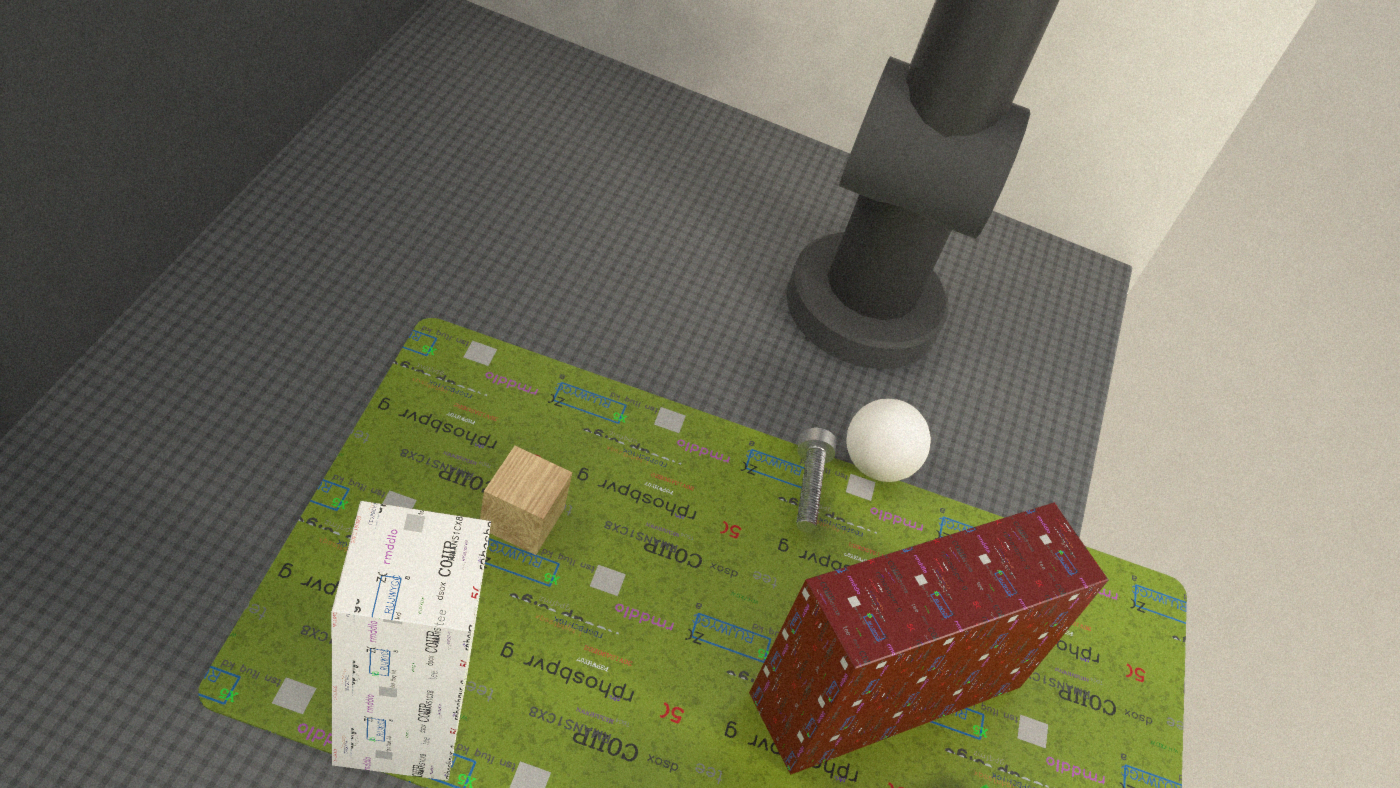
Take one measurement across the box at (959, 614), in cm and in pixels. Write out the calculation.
True size ~ 25.0 cm
Opposite edges: (750, 695), (1096, 563)
Size in pixels = sqrt((1096 - 750)**2 + (695 - 563)**2) = 370 px
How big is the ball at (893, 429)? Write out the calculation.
True size ~ 6.5 cm
Opposite edges: (870, 477), (907, 403)
Size in pixels = sqrt((907 - 870)**2 + (477 - 403)**2) = 83 px
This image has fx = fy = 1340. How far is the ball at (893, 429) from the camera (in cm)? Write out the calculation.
Depth = focal length * true size / size in pixels = 1340 * 6.5 / 83 = 104.9 cm
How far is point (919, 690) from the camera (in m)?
0.885
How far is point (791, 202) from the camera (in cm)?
129.1
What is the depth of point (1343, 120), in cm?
282.1
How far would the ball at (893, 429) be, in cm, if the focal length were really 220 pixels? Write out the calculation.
Depth = focal length * true size / size in pixels = 220 * 6.5 / 83 = 17.2 cm
